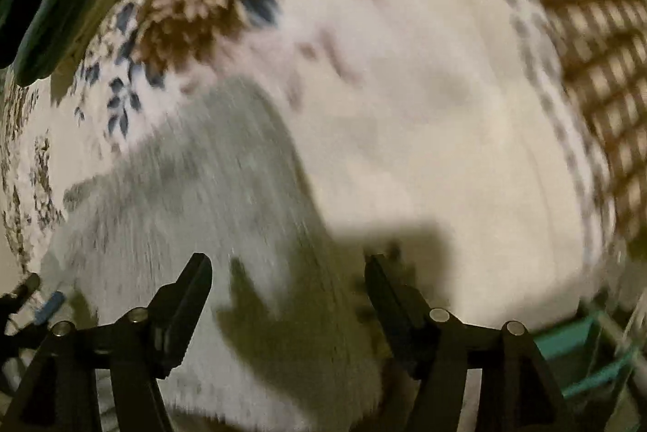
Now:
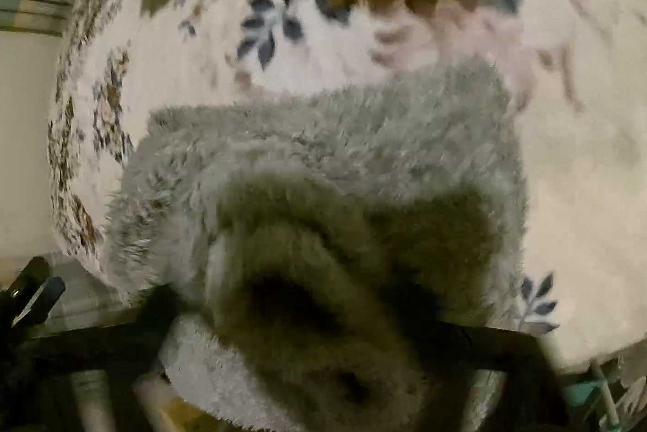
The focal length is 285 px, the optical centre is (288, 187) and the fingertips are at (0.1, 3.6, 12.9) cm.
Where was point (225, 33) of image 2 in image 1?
[100, 115]
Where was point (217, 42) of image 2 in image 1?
[97, 123]
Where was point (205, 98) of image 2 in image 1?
[97, 169]
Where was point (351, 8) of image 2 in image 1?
[164, 73]
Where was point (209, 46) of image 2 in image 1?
[93, 127]
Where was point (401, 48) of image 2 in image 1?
[197, 94]
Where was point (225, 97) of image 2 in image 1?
[108, 165]
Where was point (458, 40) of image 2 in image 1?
[231, 72]
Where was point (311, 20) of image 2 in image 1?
[143, 91]
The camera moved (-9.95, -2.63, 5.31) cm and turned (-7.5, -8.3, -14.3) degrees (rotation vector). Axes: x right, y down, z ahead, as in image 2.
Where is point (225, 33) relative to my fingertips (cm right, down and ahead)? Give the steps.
Same point in image 1: (100, 115)
Lens distortion: too large to triangulate
Depth ≈ 26.5 cm
Right of the camera ≈ -6.6 cm
Down from the camera ≈ -16.3 cm
Offset = (right, down, depth) - fingertips = (-6.6, -16.3, 26.5) - (0.1, 3.6, 12.9) = (-6.7, -19.9, 13.6) cm
Is that point where the fingertips would close? no
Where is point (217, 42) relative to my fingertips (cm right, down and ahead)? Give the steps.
Same point in image 1: (97, 123)
Lens distortion: too large to triangulate
Depth ≈ 27.4 cm
Right of the camera ≈ -7.6 cm
Down from the camera ≈ -15.6 cm
Offset = (right, down, depth) - fingertips = (-7.6, -15.6, 27.4) - (0.1, 3.6, 12.9) = (-7.7, -19.2, 14.5) cm
Is that point where the fingertips would close? no
